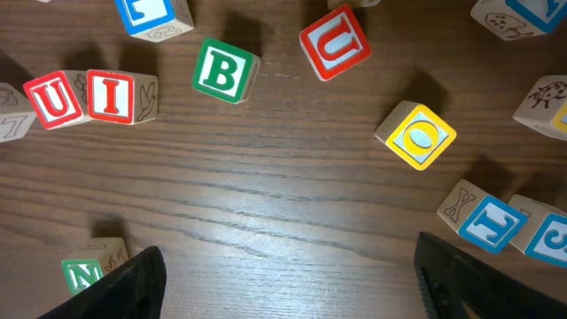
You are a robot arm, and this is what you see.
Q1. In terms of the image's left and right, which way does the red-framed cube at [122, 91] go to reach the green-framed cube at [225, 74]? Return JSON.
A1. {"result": "right"}

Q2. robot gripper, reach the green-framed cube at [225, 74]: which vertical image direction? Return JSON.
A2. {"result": "up"}

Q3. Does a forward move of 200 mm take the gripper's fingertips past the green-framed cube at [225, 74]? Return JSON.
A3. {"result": true}

